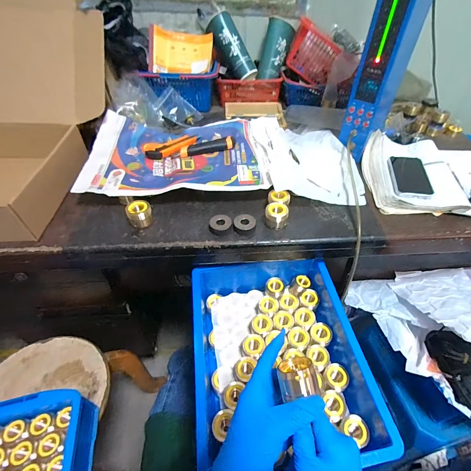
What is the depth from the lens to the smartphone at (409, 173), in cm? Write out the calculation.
Edges: (390, 158), (433, 193)
True size across the line of sight ≈ 12.7 cm
Size in pixels = √((433 - 390)² + (193 - 158)²) = 55 px
Focal length ≈ 270 px
Distance = focal length × true size / size in pixels = 270 × 12.7 / 55 = 62.3 cm
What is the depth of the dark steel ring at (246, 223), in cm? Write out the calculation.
Edges: (233, 224), (256, 224)
True size across the line of sight ≈ 4.2 cm
Size in pixels = 256 - 233 = 23 px
Distance = focal length × true size / size in pixels = 270 × 4.2 / 23 = 49.3 cm
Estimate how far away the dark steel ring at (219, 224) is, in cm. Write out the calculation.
Edges: (208, 224), (232, 224)
True size across the line of sight ≈ 4.3 cm
Size in pixels = 232 - 208 = 24 px
Distance = focal length × true size / size in pixels = 270 × 4.3 / 24 = 48.4 cm
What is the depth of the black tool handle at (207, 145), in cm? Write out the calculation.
Edges: (179, 154), (234, 141)
True size across the line of sight ≈ 12.9 cm
Size in pixels = √((234 - 179)² + (154 - 141)²) = 57 px
Distance = focal length × true size / size in pixels = 270 × 12.9 / 57 = 61.1 cm
